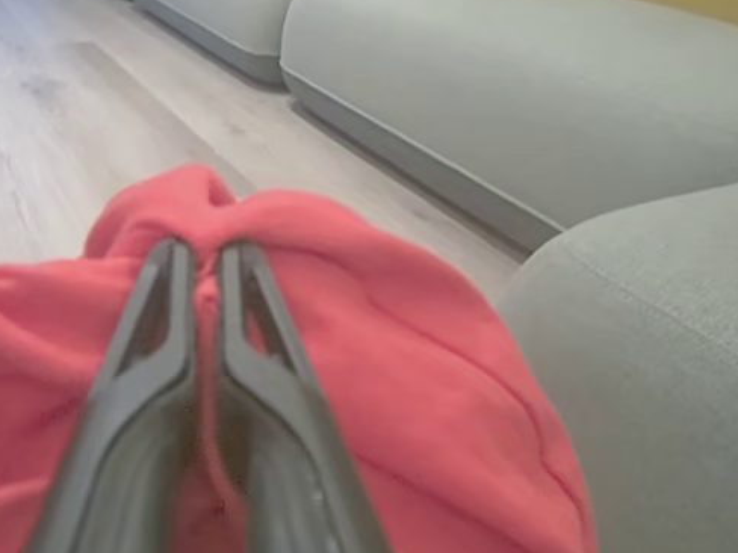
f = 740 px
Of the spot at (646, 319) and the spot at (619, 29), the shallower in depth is the spot at (646, 319).
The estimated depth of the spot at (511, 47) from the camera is 1.29 meters.
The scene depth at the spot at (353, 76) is 1.63 meters.
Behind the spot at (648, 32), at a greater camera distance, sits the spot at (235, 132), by 0.40 meters.
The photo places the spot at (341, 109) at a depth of 1.70 meters.
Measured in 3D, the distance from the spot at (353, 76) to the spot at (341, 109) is 0.10 meters.
